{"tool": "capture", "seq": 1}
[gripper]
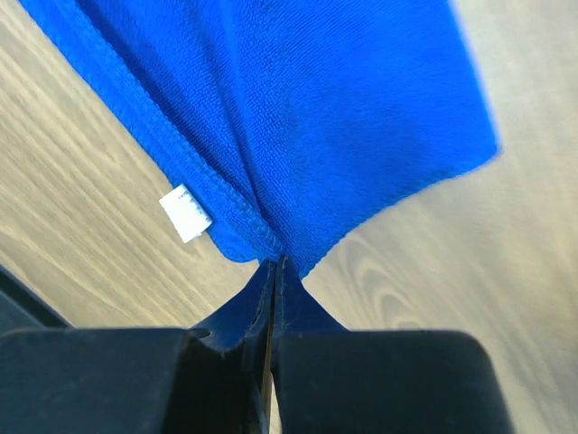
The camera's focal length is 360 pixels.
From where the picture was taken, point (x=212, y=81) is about 0.153 meters away.
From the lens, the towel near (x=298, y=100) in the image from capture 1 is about 0.155 meters away.
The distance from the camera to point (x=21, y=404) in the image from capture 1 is 0.030 meters.
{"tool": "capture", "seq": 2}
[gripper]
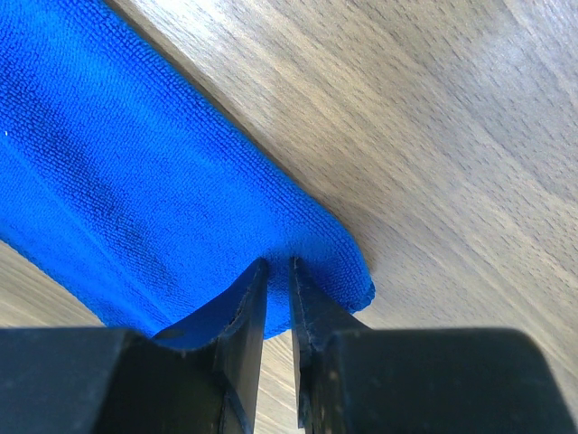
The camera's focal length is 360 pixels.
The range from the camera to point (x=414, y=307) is 0.154 meters.
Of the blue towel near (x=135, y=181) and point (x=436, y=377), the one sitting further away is the blue towel near (x=135, y=181).
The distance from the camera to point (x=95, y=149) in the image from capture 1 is 0.177 meters.
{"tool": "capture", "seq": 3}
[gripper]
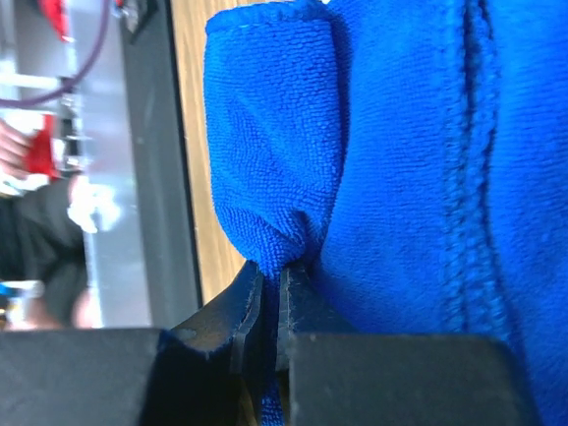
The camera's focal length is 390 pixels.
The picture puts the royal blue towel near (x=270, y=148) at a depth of 0.122 meters.
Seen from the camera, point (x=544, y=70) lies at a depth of 0.077 meters.
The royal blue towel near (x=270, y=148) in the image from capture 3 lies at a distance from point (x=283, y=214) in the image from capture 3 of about 0.021 meters.
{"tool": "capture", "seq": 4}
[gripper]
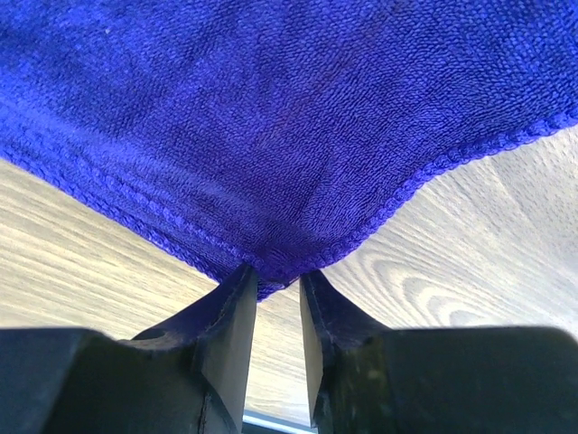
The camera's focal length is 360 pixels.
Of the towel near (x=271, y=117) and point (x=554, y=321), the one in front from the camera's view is the towel near (x=271, y=117).
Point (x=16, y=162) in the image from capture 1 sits 0.184 meters from the camera.
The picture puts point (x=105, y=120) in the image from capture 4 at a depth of 0.096 meters.
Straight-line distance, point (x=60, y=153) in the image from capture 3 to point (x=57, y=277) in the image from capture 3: 0.352 meters.
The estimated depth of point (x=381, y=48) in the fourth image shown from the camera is 0.085 meters.
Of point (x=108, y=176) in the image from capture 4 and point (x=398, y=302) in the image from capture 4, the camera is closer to point (x=108, y=176) in the image from capture 4.
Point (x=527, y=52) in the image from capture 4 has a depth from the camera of 0.085 meters.
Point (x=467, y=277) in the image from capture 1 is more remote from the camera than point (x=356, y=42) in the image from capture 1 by 0.050 meters.
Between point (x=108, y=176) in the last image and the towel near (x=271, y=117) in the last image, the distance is 0.055 meters.
